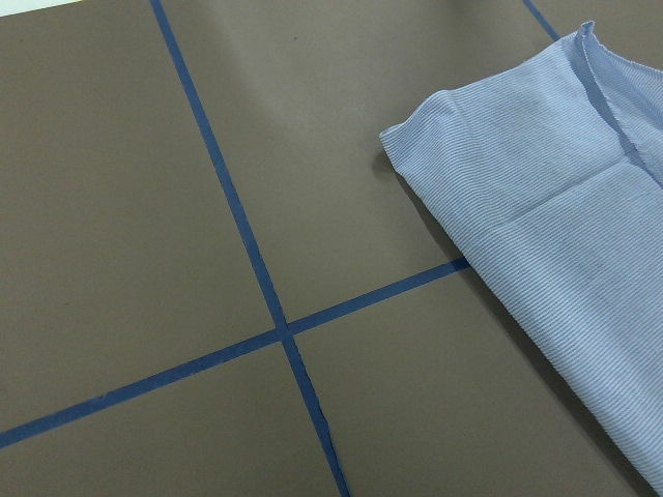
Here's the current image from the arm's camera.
What's the distance to the brown worktop at column 125, row 186 from the camera position? Roughly is fine. Reply in plain English. Answer: 0.40 m from the camera.
Let me know the depth of the light blue-and-white finely striped shirt at column 539, row 198. Roughly is fine. Reply in plain English. Answer: Depth: 0.42 m.
From this vantage point, how far off is the surface at column 277, row 255? Roughly is fine. Reply in plain English. Answer: I'd say 0.39 m.
What's the camera's distance to the surface at column 574, row 59? Roughly is fine. Reply in plain English. Answer: Approximately 0.50 m.
Estimate depth: the surface at column 163, row 223. Roughly is fine. Reply in plain English. Answer: Around 0.39 m.
depth of the surface at column 66, row 104
Roughly is fine. Reply in plain English. Answer: I'd say 0.43 m.
